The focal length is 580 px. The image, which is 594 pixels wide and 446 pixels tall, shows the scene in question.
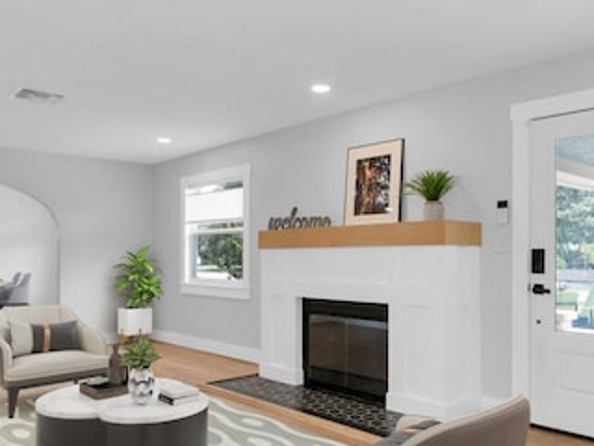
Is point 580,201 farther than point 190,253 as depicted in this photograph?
No

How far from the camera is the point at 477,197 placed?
162 inches

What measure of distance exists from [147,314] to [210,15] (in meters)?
5.34

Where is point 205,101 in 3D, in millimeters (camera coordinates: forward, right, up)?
(5113, -743, 1018)

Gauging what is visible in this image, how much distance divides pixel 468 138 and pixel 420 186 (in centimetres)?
50

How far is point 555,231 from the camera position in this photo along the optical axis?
3.63 m

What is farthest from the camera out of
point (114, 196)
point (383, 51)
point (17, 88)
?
point (114, 196)

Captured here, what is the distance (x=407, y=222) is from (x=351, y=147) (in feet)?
3.60

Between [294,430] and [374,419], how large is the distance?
0.57 metres

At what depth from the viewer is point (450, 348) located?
392 cm

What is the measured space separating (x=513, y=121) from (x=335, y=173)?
188 cm

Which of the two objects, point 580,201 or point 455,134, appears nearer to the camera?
point 580,201

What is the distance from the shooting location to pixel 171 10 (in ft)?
10.7

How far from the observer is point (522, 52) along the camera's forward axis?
3633mm

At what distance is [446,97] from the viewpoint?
4.39m

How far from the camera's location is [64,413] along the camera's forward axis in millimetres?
3085

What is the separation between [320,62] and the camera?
13.1 ft

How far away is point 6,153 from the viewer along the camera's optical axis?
7.37 m

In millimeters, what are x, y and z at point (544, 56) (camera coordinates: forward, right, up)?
(3672, 1632, 1089)

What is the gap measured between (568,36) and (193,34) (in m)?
2.23

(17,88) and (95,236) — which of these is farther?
(95,236)

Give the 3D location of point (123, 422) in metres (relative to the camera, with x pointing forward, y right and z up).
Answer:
(2.75, -0.78, -0.92)

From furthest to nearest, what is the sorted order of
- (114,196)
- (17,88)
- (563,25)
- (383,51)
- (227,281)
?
(114,196)
(227,281)
(17,88)
(383,51)
(563,25)
